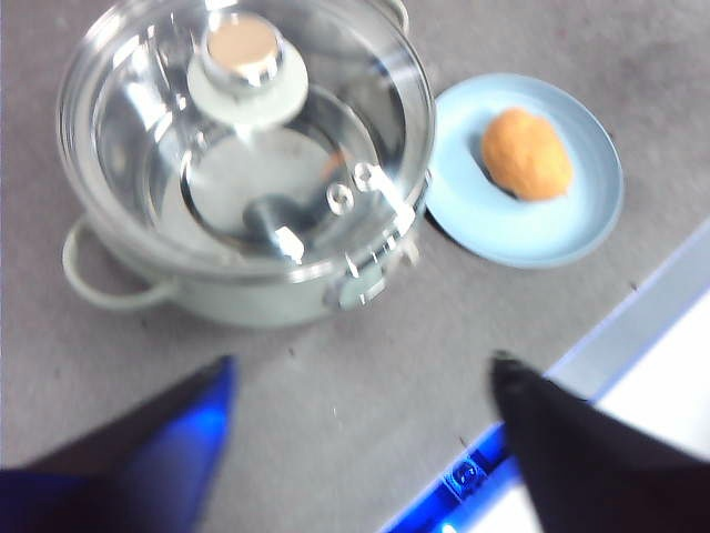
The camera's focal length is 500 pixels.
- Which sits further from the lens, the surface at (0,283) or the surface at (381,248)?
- The surface at (0,283).
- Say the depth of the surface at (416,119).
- Approx. 352 mm.
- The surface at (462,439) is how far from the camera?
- Approx. 412 mm.
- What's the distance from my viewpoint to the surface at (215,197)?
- Approx. 432 mm.
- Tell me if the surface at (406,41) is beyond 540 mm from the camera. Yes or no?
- No.
